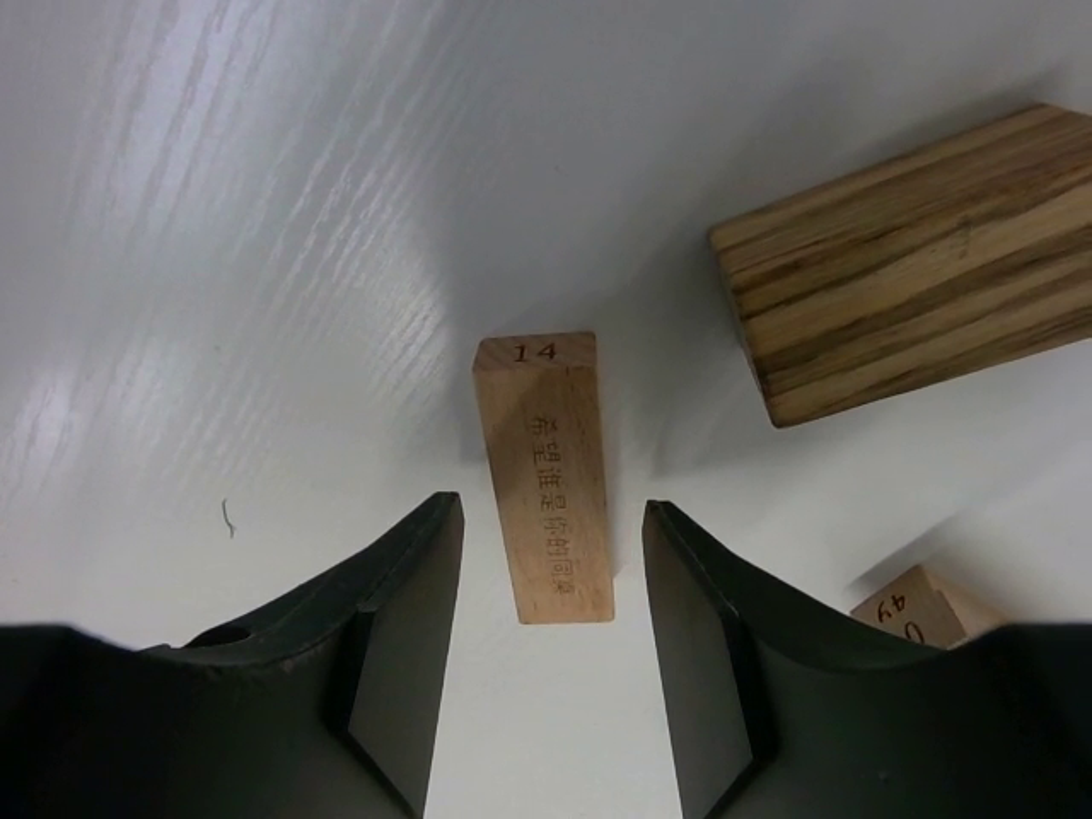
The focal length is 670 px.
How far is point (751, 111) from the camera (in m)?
0.115
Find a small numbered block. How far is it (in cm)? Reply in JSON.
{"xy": [922, 606], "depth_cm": 15.8}
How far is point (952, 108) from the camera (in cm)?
11.3
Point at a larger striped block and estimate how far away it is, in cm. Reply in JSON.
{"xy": [913, 265], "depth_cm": 9.9}
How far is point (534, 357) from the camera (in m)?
0.133
